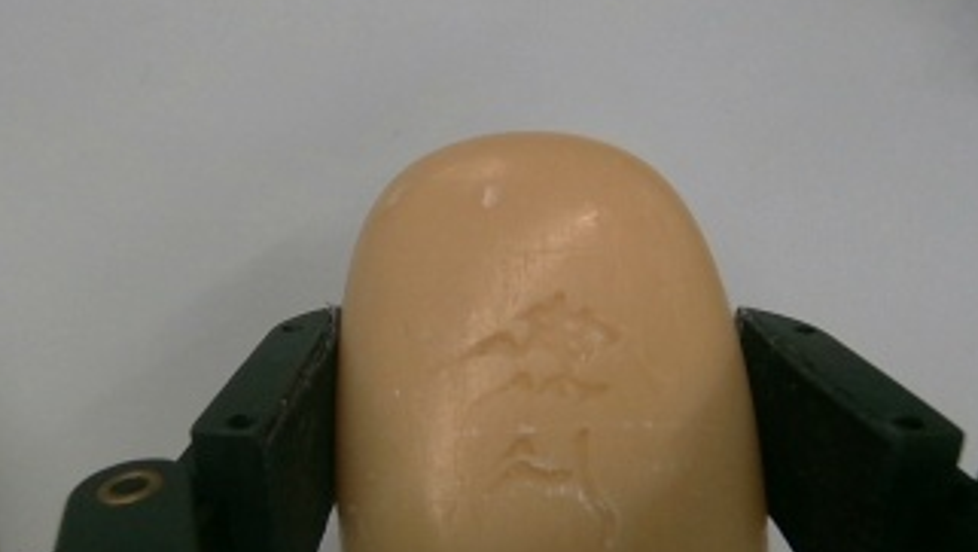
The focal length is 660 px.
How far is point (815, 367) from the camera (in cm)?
7.9
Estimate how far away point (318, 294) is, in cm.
17.2
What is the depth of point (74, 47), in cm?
20.5
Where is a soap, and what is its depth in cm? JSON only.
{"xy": [552, 501], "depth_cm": 7.3}
